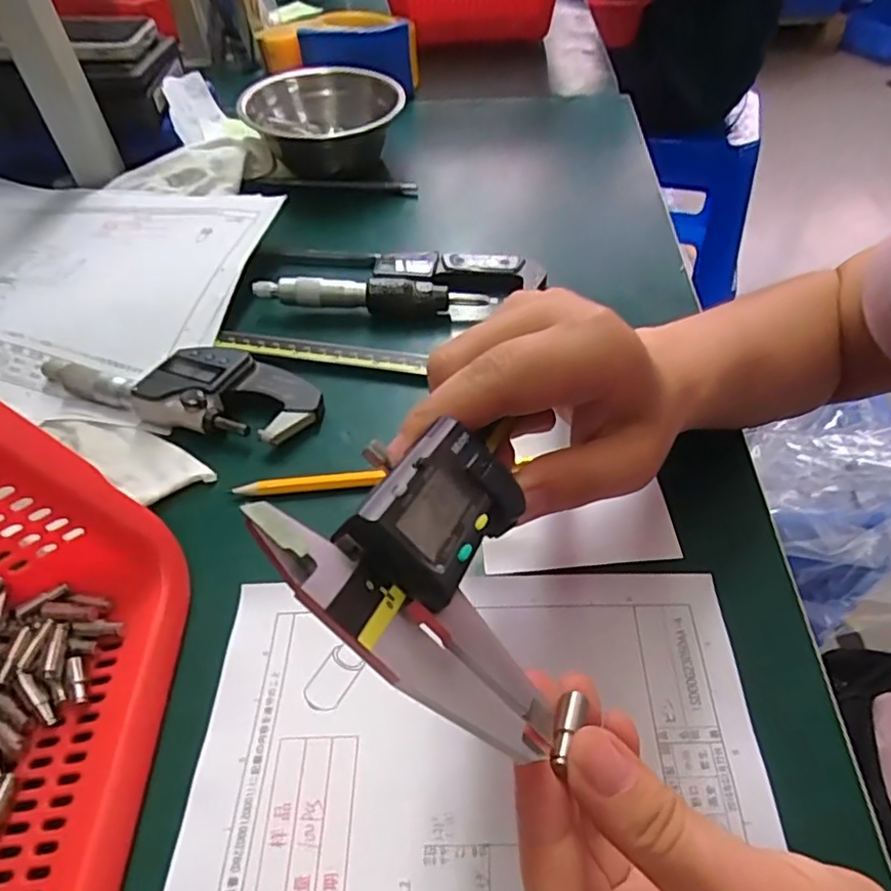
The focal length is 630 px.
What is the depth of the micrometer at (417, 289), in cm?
41.2
